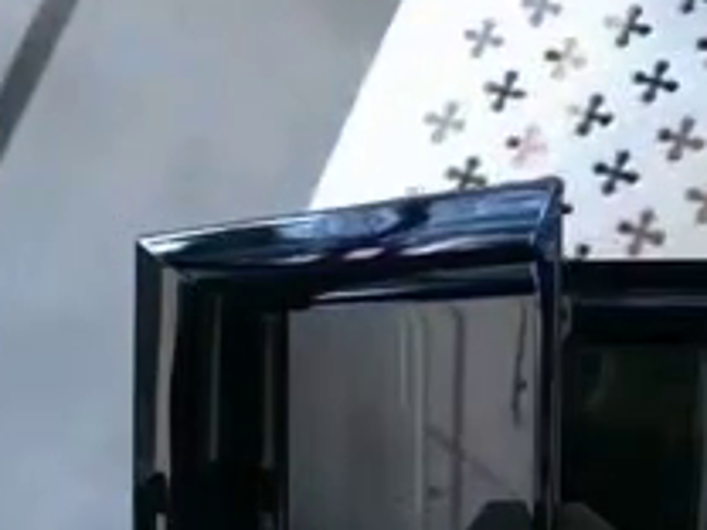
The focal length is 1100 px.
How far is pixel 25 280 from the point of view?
1.54m

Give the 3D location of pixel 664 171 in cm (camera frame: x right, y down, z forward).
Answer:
(4.7, -1.4, 16.6)

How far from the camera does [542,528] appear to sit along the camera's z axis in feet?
0.32

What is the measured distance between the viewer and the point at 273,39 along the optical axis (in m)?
1.42

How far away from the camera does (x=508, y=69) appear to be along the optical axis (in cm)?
18.2

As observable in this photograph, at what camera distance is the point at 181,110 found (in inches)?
57.76

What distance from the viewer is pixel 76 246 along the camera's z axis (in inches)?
59.35

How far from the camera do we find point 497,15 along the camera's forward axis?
186 mm

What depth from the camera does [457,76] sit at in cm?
18.6

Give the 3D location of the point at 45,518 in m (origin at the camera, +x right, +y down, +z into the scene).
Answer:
(-0.393, 0.327, 1.428)

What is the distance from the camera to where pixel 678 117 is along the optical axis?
167 mm
